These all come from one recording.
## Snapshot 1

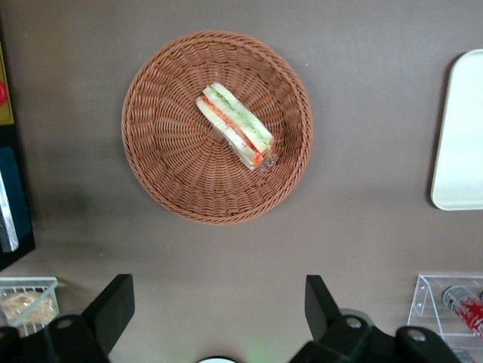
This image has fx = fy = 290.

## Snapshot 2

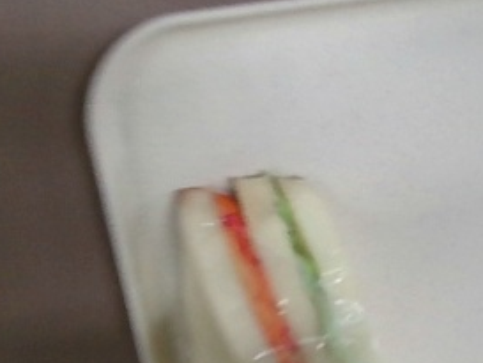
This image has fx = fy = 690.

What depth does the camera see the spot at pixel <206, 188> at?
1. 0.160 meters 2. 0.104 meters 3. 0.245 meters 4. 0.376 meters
3.
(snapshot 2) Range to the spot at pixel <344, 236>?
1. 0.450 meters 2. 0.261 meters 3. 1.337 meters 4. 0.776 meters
2.
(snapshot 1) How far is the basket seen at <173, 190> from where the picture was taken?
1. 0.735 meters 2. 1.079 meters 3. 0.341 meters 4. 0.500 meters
4.
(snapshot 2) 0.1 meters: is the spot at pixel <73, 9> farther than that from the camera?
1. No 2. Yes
2.
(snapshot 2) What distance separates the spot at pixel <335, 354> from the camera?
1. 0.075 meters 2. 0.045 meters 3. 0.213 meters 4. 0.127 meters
3.
